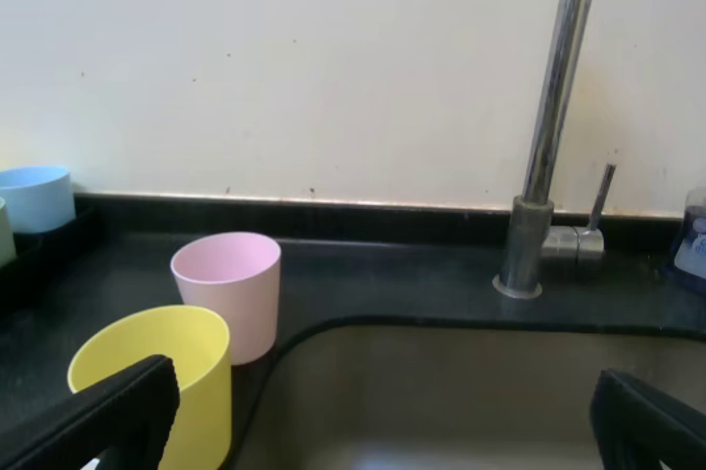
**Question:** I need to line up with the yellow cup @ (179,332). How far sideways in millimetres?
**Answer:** left: 129

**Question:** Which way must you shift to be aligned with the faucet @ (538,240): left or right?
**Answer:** right

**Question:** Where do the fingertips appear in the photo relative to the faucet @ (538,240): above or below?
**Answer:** below

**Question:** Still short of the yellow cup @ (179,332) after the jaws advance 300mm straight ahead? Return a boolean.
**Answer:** false

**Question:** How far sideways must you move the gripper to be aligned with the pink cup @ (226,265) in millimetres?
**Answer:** left: 134

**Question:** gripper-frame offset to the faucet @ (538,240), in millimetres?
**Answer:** right: 132 / down: 115 / forward: 275

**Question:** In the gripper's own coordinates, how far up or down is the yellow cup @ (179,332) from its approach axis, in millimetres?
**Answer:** down: 99

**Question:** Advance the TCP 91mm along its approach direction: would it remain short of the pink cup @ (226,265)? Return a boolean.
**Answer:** true

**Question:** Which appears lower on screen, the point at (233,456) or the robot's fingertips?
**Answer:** the point at (233,456)

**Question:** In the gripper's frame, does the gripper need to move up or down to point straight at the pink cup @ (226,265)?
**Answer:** down

